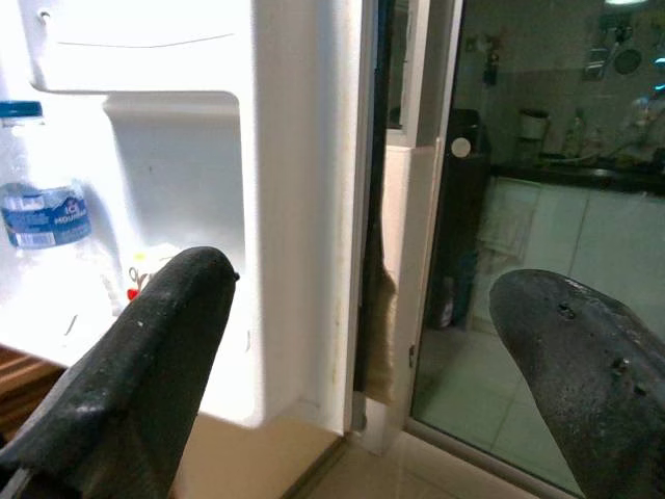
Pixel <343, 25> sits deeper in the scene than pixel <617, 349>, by 19.4 cm.
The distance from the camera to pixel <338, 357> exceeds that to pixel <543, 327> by 25.3 cm.
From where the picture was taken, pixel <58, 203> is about 34.0 cm away.
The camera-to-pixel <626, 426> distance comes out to 6.3 cm.
